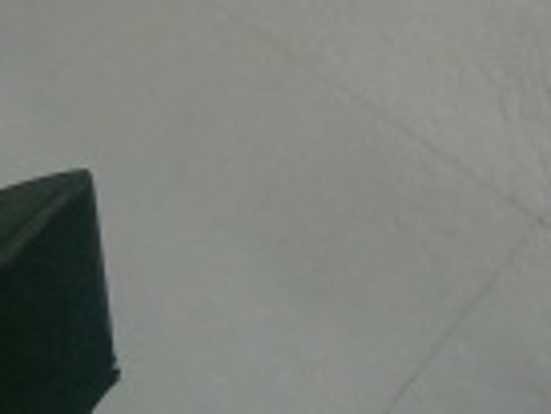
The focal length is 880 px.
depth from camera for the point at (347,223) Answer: 7.7 inches
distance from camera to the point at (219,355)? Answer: 7.6 inches
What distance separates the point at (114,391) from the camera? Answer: 7.7 inches
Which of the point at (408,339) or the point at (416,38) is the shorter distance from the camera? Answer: the point at (408,339)
